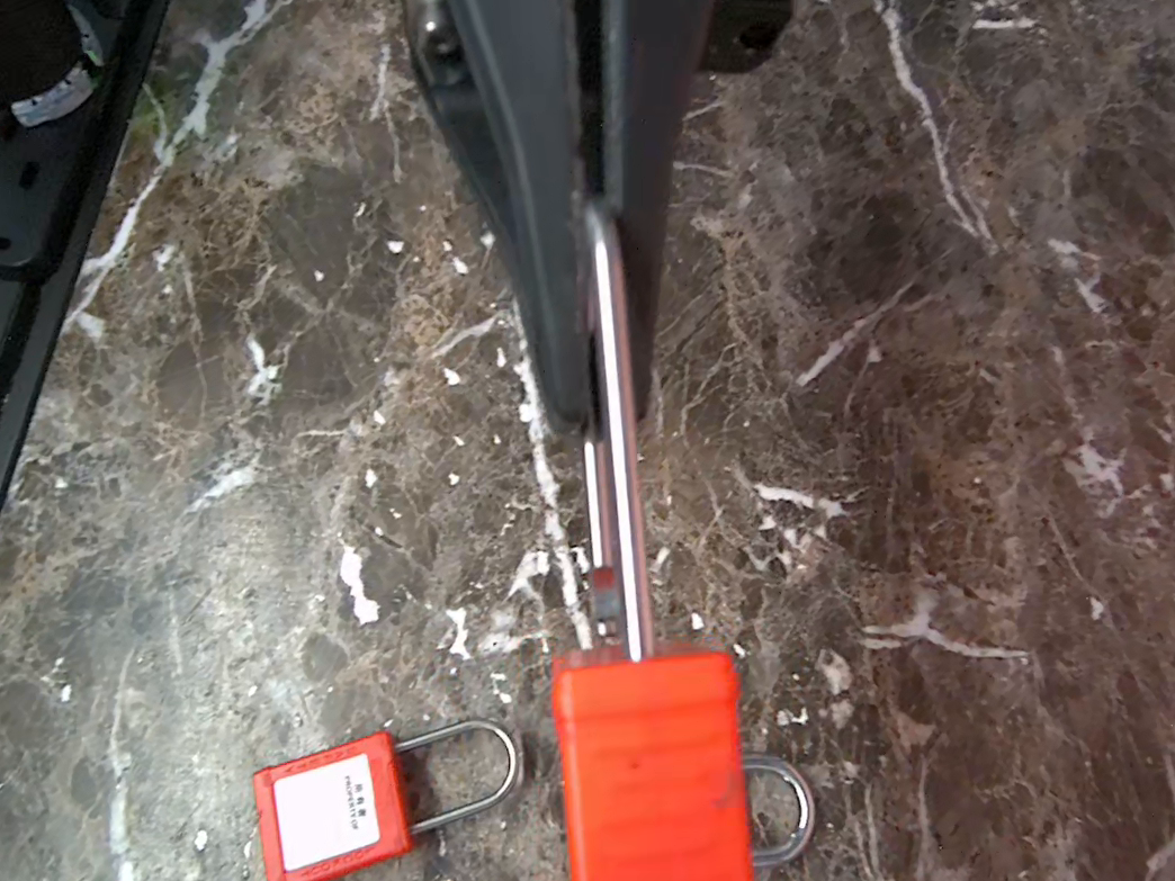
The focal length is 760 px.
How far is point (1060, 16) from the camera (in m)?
0.455
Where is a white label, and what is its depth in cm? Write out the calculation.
Position in the image: (325, 799)
Opposite edges: (278, 827), (374, 798)
Apparent span = √((374 − 278)² + (827 − 798)²) = 100 px
Actual span ≈ 3.2 cm
Depth = focal length × actual span ÷ apparent span = 760 × 3.2 ÷ 100 = 24.3 cm
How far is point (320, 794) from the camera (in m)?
0.256
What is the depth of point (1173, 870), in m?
0.296
